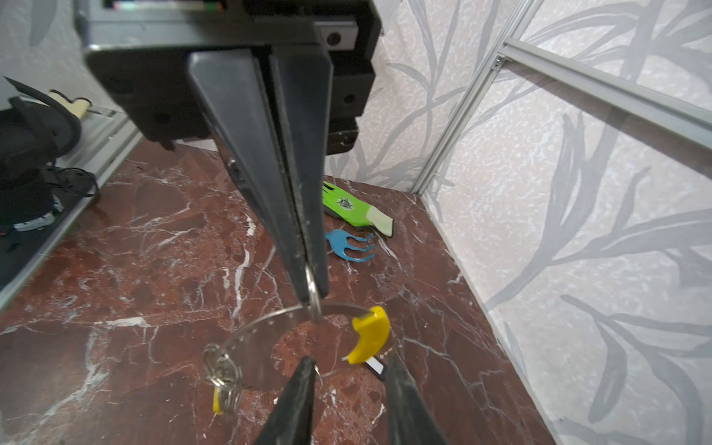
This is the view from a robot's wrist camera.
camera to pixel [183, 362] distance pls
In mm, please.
292
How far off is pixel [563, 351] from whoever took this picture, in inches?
16.5
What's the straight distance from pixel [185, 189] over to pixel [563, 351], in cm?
72.0
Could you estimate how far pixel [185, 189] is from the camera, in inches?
18.6
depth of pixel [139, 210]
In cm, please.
40.9
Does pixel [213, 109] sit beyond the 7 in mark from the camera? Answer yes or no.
No.
